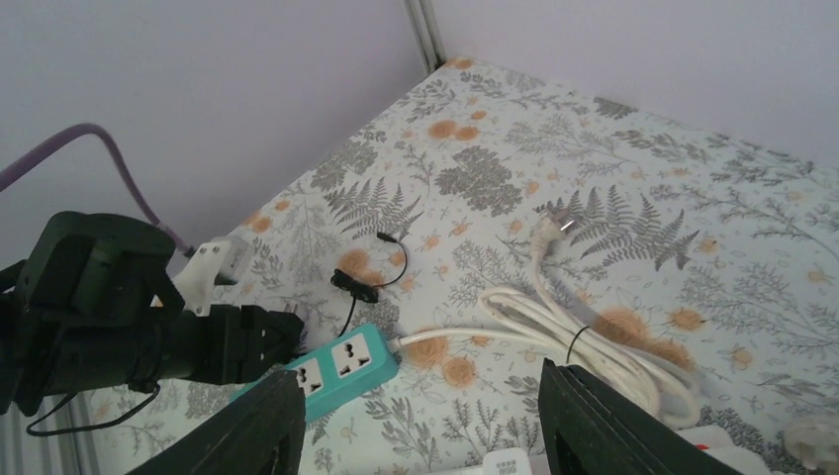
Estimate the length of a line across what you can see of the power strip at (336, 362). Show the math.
Physical size ≈ 5.5 cm
Edges: (327, 344), (355, 397)
Apparent size = √((355 - 327)² + (397 - 344)²) = 60 px
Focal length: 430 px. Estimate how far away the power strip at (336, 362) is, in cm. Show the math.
Depth = focal length × physical size / apparent size = 430 × 5.5 / 60 = 39.4 cm
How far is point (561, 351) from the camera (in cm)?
34.6
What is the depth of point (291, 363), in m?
0.407
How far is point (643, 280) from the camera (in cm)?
38.5
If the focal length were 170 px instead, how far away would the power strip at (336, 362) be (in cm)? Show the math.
Depth = focal length × physical size / apparent size = 170 × 5.5 / 60 = 15.6 cm
